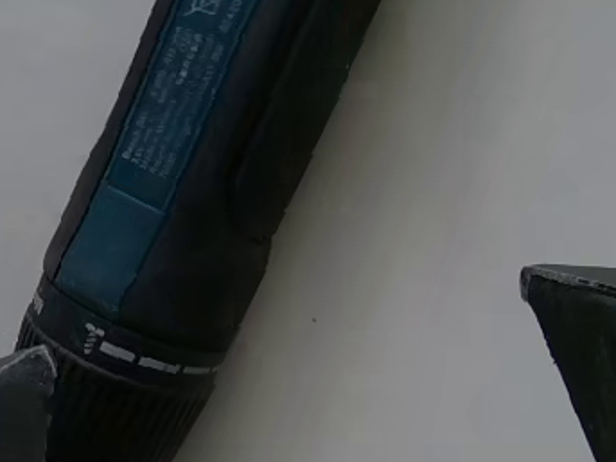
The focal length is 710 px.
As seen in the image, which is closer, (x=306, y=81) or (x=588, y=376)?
(x=588, y=376)

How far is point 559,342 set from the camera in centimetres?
9.8

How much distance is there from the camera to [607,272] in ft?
0.305

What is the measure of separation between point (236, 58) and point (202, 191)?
0.022 meters

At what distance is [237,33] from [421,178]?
0.047 meters

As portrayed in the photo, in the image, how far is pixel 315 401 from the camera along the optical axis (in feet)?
0.469

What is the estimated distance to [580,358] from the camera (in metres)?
0.092

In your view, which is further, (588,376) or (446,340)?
(446,340)

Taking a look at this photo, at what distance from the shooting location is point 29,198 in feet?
0.456

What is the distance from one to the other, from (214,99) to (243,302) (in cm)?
3.6

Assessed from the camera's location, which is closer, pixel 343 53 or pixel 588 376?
pixel 588 376

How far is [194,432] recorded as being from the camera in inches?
5.63

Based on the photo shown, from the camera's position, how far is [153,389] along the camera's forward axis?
117 mm

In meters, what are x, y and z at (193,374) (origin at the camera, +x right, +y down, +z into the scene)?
(-0.020, 0.025, 0.121)

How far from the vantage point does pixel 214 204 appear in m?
0.117

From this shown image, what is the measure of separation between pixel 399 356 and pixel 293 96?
5.6 centimetres

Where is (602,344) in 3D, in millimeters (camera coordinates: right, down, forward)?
(35, 14, 86)

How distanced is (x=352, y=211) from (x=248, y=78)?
0.038 metres

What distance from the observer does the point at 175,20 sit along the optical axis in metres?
0.115

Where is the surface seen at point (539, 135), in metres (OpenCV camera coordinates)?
(0.044, -0.018, 0.140)

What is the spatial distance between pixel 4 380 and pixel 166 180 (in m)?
0.043
